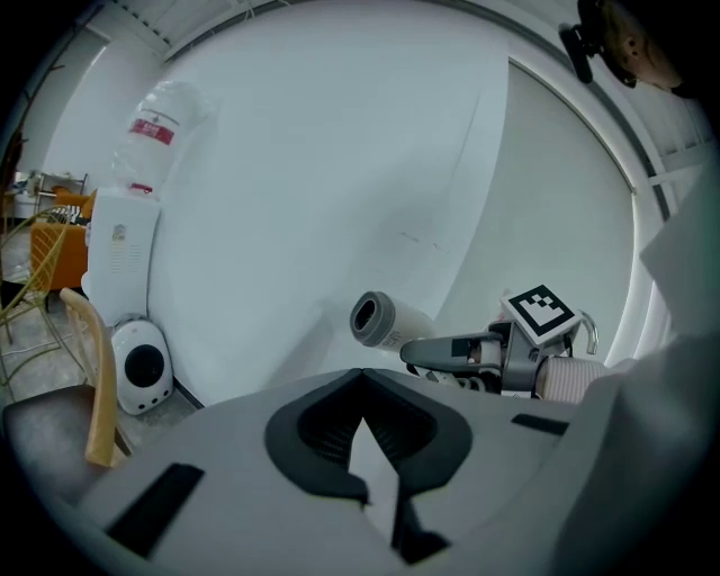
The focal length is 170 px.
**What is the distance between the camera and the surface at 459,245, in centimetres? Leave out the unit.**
33.9

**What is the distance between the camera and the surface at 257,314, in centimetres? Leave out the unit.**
40.1

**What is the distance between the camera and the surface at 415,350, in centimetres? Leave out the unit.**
17.9

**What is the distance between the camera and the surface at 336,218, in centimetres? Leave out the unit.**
36.1

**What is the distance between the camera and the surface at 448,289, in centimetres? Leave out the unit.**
35.1

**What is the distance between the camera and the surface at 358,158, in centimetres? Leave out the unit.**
34.2

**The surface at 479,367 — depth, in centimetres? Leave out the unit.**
13.1

